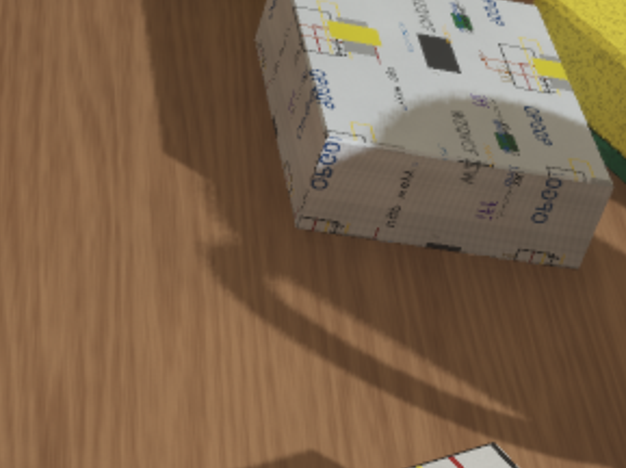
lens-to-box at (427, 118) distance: 0.543 m
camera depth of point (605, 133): 0.605 m
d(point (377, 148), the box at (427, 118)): 0.024 m
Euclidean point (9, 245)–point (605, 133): 0.191 m
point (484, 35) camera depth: 0.589 m
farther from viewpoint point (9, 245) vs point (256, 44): Point (256, 44)
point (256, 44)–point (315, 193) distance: 0.088 m
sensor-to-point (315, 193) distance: 0.531 m
